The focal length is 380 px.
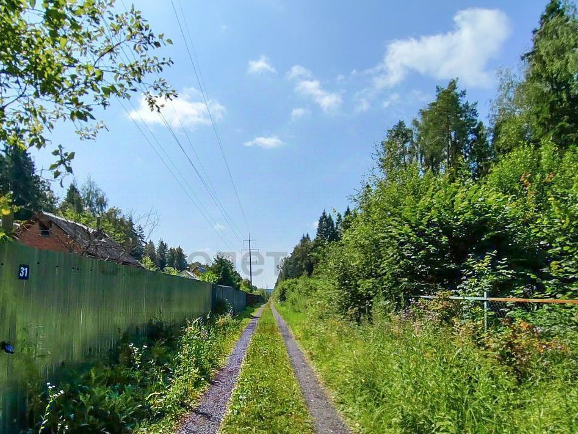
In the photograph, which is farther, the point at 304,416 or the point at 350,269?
the point at 350,269

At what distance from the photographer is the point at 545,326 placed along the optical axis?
472cm

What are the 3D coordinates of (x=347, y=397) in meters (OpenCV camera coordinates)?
(0.85, 2.67, 5.80)

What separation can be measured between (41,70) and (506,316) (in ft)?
21.4

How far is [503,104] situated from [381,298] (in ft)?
73.2

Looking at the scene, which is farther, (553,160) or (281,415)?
(553,160)

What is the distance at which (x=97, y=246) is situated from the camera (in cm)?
1329

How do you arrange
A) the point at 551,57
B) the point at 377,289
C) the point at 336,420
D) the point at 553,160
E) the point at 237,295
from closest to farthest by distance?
the point at 336,420, the point at 377,289, the point at 553,160, the point at 551,57, the point at 237,295

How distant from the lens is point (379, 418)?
4.64m

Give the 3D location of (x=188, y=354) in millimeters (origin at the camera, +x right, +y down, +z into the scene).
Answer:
(-1947, 2651, 7263)

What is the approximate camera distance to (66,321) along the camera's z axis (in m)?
4.87

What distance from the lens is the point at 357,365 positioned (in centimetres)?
616

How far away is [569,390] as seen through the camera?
11.9 ft

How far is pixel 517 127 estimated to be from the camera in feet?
76.8

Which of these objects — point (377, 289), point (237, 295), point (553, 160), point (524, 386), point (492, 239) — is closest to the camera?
point (524, 386)

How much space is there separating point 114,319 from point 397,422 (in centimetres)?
497

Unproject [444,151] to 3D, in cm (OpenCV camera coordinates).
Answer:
(1241, -529, 3233)

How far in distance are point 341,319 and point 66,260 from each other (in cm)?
764

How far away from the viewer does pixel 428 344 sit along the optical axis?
5.34 meters

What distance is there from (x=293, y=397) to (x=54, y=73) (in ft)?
18.1

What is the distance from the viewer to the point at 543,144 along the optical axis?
50.9 ft

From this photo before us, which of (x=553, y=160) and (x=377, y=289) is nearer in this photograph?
(x=377, y=289)

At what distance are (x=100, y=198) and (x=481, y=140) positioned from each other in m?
48.6
